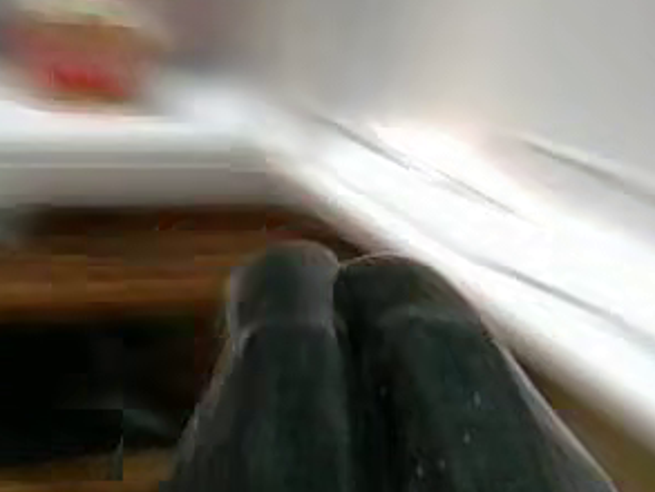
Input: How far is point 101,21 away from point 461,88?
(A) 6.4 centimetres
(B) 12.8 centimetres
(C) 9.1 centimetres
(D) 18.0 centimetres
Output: (D) 18.0 centimetres
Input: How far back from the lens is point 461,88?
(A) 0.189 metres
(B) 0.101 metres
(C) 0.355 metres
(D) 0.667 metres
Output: (C) 0.355 metres
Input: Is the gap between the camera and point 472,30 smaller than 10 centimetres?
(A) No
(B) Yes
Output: (A) No
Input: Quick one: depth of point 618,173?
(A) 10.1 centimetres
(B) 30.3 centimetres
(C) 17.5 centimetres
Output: (B) 30.3 centimetres
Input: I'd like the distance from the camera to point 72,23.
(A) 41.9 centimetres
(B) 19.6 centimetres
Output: (A) 41.9 centimetres
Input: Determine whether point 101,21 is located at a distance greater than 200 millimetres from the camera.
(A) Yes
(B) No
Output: (A) Yes
